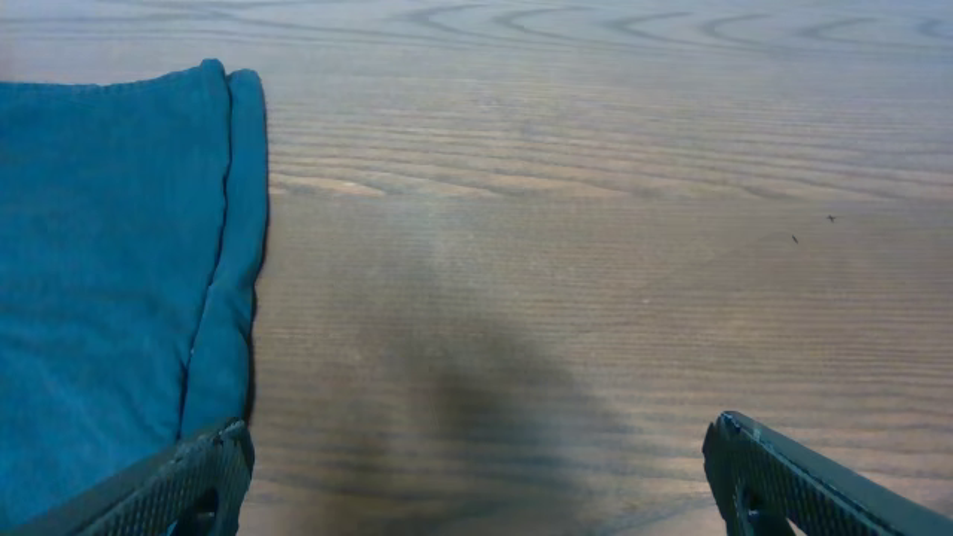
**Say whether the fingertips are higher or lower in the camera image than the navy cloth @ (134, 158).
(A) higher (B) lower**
B

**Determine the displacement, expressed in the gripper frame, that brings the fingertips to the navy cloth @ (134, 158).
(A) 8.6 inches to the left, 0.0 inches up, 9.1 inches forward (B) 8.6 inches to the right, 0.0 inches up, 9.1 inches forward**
A

